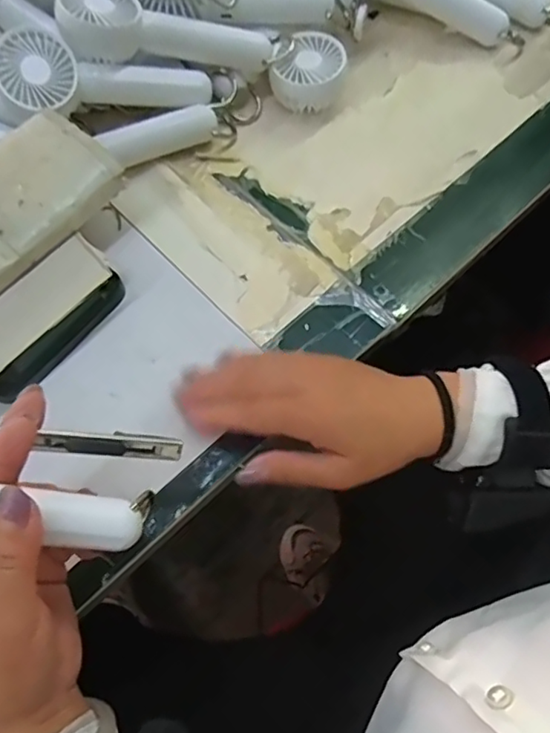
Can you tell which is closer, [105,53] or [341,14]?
[105,53]

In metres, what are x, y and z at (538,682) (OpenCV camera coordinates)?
(0.108, 0.129, 0.222)

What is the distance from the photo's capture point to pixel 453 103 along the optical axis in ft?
1.64

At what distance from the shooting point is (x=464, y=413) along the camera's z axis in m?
0.34

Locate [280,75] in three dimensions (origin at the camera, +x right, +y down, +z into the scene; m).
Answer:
(0.004, -0.211, 0.459)

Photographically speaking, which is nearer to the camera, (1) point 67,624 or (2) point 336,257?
(1) point 67,624

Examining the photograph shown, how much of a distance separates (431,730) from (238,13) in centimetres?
48.8

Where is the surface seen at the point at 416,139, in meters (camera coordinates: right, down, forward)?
(0.111, -0.174, 0.481)

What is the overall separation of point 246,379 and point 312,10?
0.30 metres

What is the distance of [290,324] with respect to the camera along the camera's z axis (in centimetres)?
41.0

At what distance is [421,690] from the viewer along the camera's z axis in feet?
0.87

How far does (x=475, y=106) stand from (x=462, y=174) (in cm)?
8.0

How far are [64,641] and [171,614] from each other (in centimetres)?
74.3

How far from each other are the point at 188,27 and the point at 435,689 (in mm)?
452

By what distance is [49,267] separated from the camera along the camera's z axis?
38.9 cm

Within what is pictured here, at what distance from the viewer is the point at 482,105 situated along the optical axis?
1.631ft

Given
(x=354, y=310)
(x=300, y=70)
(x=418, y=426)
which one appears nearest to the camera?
(x=418, y=426)

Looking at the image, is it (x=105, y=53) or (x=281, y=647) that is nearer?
(x=105, y=53)

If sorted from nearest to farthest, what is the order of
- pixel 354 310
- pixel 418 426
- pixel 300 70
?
pixel 418 426 < pixel 354 310 < pixel 300 70

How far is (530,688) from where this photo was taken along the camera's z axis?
0.22 m

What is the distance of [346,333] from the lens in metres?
0.41

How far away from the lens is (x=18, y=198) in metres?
0.39

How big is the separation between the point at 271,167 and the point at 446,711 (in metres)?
0.38
